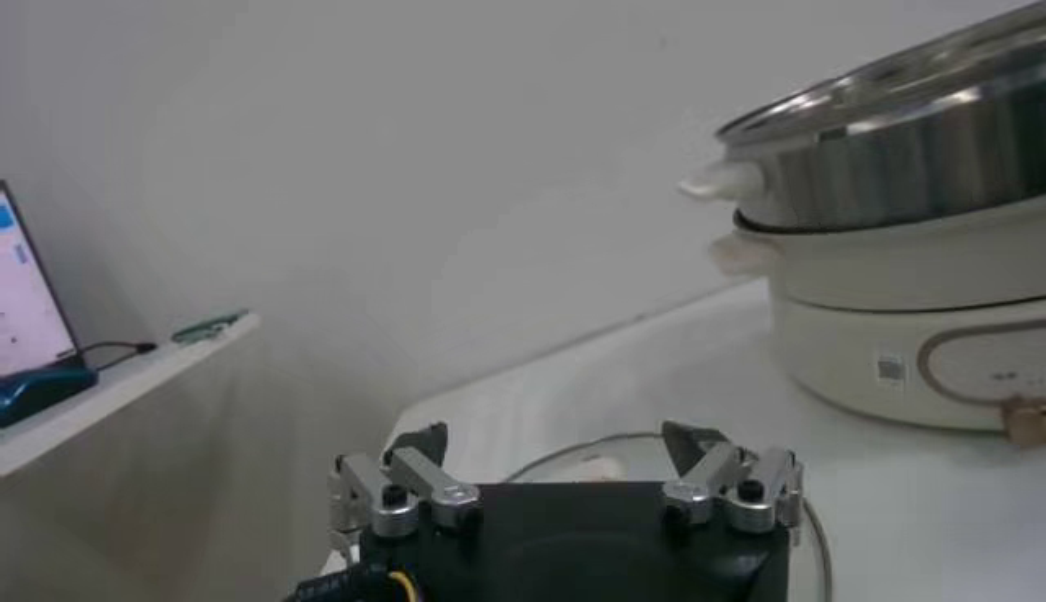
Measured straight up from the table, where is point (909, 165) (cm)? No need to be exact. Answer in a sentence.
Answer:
Its height is 18 cm.
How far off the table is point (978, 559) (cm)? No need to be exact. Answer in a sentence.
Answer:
It's 0 cm up.
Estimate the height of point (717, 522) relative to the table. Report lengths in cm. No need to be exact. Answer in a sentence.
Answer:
It's 16 cm up.
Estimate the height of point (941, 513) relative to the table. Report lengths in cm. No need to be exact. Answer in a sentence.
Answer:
Its height is 0 cm.
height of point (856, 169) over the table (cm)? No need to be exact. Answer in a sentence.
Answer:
It's 18 cm up.
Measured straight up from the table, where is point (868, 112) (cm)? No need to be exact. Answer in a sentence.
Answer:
Its height is 21 cm.
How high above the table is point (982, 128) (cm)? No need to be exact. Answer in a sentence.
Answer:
Its height is 19 cm.
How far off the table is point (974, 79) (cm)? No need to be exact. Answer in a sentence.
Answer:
Its height is 21 cm.
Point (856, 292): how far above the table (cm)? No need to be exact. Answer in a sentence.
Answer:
Its height is 10 cm.
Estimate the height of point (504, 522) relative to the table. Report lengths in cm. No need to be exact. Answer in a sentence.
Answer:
It's 18 cm up.
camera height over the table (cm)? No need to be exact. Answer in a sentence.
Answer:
The camera is at 26 cm.
